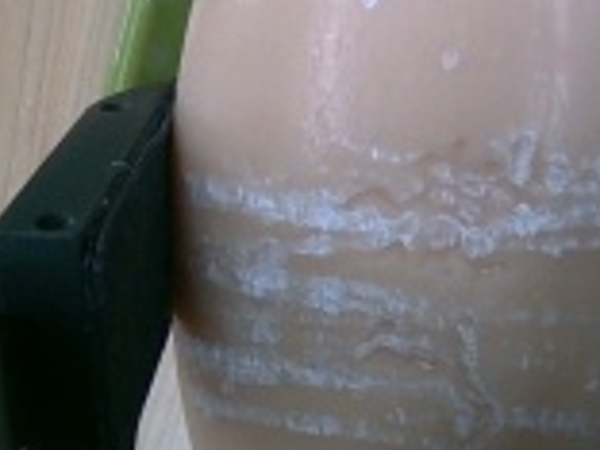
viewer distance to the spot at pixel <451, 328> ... 0.079 m
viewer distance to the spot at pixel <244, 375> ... 0.086 m
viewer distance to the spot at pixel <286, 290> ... 0.082 m
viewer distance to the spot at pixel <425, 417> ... 0.081 m
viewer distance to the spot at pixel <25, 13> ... 0.209 m
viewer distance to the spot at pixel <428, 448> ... 0.082 m
